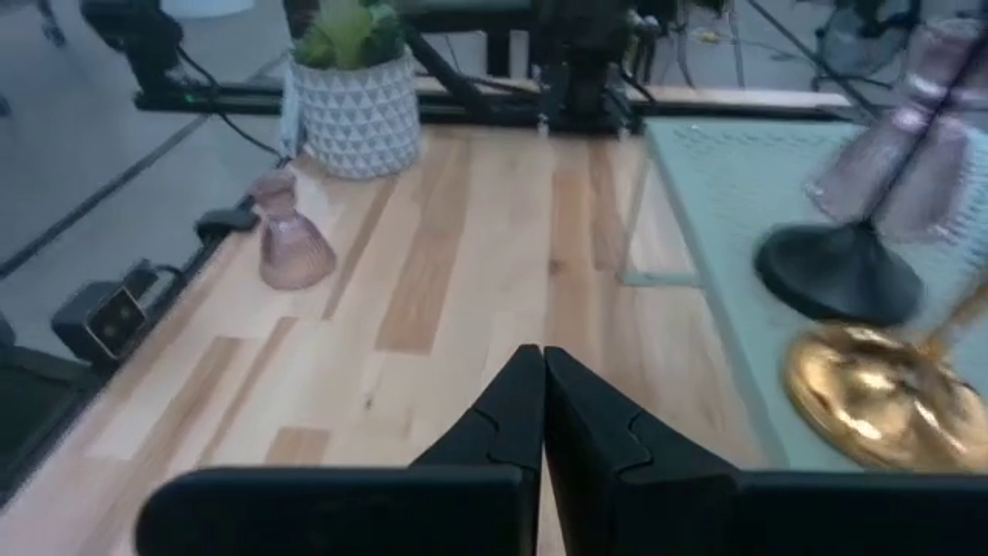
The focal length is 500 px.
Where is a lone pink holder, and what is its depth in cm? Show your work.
Pixel: (286, 241)
Opposite edges: (255, 183), (309, 287)
Size in the image = √((309 − 255)² + (287 − 183)²) = 117 px
Physical size ≈ 9.8 cm
Distance = focal length × physical size ÷ size in the image = 500 × 9.8 ÷ 117 = 41.9 cm
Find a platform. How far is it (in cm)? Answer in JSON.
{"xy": [712, 229], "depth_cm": 26.0}
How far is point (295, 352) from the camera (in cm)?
39.0
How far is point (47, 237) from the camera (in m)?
1.868
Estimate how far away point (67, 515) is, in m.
0.296
